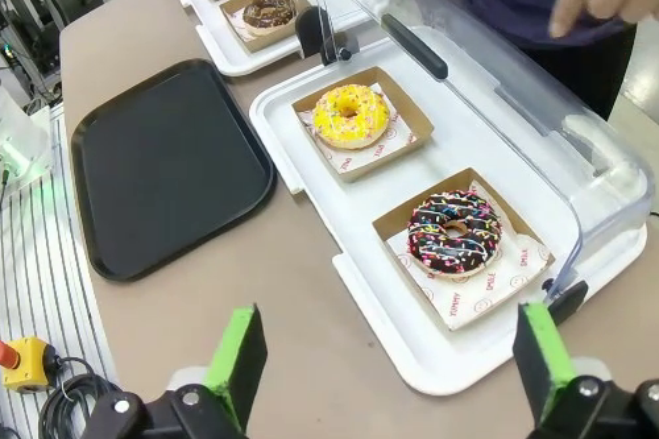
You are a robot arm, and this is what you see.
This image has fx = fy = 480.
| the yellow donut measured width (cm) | 9.3 |
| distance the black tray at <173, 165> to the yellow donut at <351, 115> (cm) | 25.2 |
